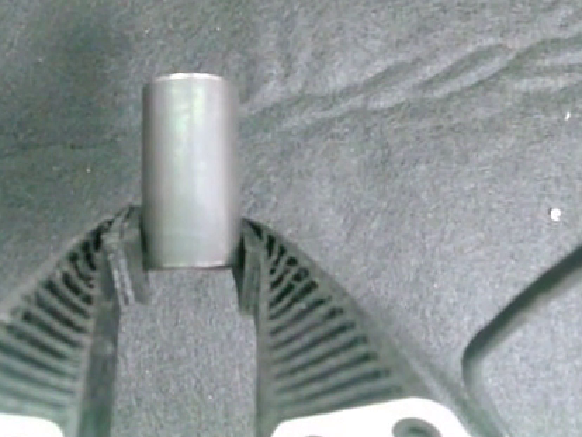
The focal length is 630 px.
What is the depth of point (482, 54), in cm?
17.1
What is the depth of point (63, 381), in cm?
8.6
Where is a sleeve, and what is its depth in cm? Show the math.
Pixel: (191, 153)
Endpoints: (187, 73), (191, 267)
Size in the image = sqrt((191 - 187)^2 + (267 - 73)^2) = 194 px
True size ≈ 3.9 cm
Depth = focal length * true size / size in the image = 630 * 3.9 / 194 = 12.7 cm
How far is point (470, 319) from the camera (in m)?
0.171
